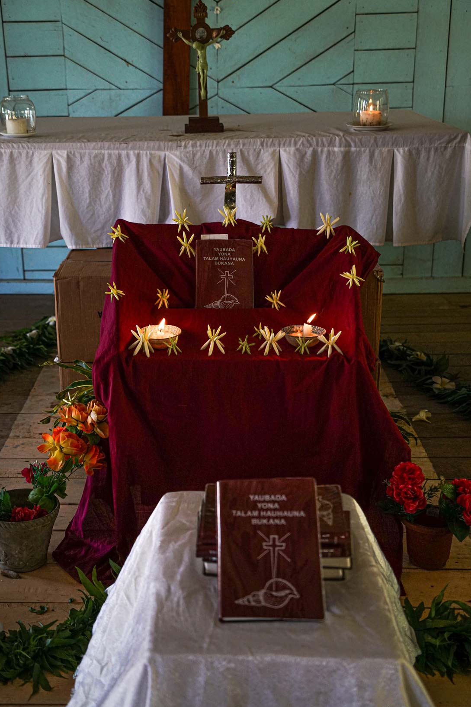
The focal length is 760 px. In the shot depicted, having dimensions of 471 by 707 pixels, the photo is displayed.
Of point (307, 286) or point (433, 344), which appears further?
point (433, 344)

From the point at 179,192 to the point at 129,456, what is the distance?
4.76 ft

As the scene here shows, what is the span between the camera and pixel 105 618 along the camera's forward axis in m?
1.31

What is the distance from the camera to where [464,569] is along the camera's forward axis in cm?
204

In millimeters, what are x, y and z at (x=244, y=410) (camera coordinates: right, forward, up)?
(22, 1829, -136)

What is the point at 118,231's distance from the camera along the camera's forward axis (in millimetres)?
2090

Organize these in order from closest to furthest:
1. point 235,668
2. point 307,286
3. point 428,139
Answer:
1. point 235,668
2. point 307,286
3. point 428,139

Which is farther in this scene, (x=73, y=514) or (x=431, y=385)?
(x=431, y=385)

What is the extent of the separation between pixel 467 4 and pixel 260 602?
3.84 metres

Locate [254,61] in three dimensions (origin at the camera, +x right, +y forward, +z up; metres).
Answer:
(0.10, 4.12, 1.58)

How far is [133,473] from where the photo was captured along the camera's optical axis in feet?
6.14

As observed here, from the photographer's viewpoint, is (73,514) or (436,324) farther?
(436,324)

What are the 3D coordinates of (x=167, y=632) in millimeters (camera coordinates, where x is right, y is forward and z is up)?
(-95, 1070, -391)

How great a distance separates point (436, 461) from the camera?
261 centimetres

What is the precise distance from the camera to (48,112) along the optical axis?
13.8ft

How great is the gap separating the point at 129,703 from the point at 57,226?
2.45 metres

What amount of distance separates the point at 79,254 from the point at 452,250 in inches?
97.8

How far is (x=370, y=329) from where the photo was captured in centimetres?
239

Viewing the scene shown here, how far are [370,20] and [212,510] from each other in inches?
140

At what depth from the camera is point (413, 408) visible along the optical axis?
10.0 feet

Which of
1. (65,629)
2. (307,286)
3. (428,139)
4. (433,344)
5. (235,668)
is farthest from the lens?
(433,344)

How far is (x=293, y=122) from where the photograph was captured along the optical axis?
331 centimetres

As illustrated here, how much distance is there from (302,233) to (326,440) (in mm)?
633
